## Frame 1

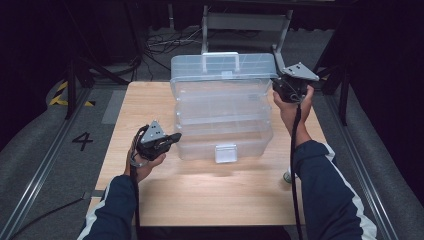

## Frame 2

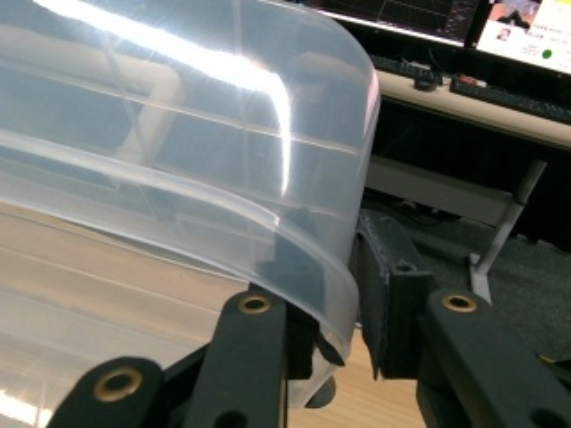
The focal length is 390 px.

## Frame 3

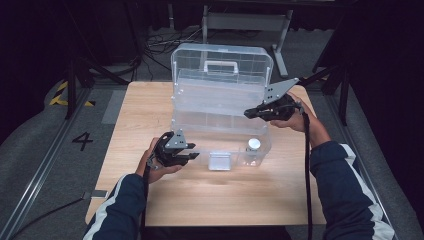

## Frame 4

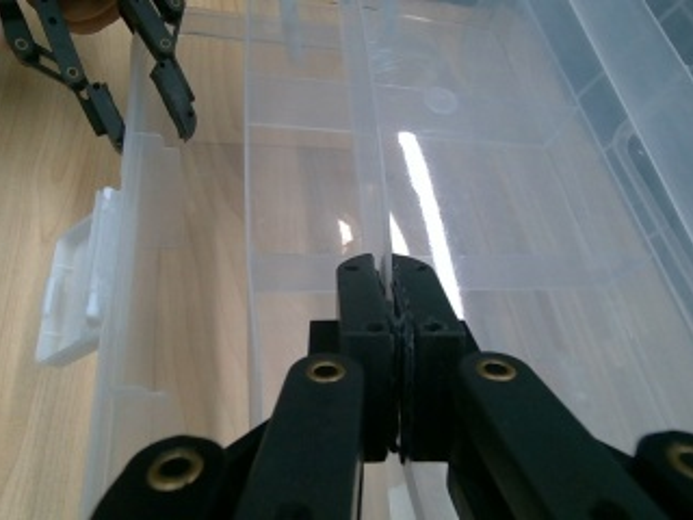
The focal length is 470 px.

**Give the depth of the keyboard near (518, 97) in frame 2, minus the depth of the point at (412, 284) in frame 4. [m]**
1.12 meters

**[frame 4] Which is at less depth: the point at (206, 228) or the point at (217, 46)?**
The point at (206, 228)

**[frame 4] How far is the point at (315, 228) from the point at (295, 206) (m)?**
Approximately 0.02 meters

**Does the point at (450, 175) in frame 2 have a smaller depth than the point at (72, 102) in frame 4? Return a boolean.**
False

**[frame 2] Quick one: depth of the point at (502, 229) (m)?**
Approximately 1.48 meters

